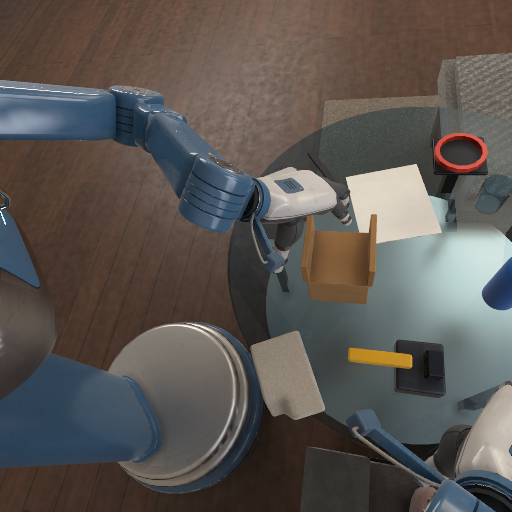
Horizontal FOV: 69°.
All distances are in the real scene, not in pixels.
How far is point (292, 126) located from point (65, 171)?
1.471 meters

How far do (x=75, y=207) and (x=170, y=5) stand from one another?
201.2 cm

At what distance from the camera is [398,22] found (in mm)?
2396

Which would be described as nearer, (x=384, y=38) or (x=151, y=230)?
(x=151, y=230)

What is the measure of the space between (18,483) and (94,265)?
100.9cm

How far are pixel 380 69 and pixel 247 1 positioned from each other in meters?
1.332

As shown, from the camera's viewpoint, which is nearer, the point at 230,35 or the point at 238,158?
the point at 238,158

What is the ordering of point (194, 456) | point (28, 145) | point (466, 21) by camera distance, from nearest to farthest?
point (194, 456), point (466, 21), point (28, 145)

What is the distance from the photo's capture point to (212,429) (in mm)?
1207

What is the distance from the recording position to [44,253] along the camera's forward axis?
2.096 metres

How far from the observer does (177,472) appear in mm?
1171

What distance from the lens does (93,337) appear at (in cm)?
178.8

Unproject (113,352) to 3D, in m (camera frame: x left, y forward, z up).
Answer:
(0.667, 1.731, -0.452)

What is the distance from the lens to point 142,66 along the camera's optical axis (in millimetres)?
2744

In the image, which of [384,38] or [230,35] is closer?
[384,38]

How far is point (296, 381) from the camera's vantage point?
31.38 inches

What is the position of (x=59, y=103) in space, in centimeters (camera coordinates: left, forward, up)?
(35.2, 66.3, 27.3)

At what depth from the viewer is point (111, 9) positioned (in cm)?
323.2

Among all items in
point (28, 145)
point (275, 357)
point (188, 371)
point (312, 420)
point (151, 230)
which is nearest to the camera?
point (275, 357)

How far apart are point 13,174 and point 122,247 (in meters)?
1.126

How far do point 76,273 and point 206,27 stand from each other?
209.2cm

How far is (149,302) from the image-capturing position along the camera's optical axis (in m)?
1.815

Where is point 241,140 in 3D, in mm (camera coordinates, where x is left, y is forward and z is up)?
(86, 2193, 685)
